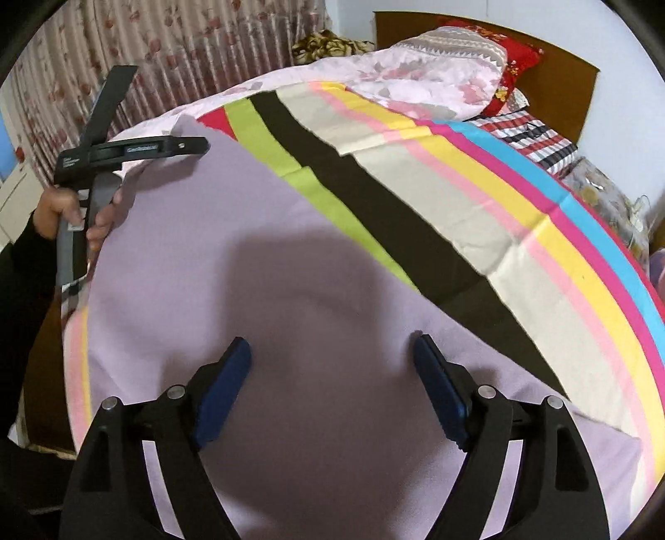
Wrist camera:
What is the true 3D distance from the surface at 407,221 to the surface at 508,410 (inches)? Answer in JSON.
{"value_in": 6.2}
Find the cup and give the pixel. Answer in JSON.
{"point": null}
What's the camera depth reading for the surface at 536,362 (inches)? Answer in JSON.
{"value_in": 4.8}
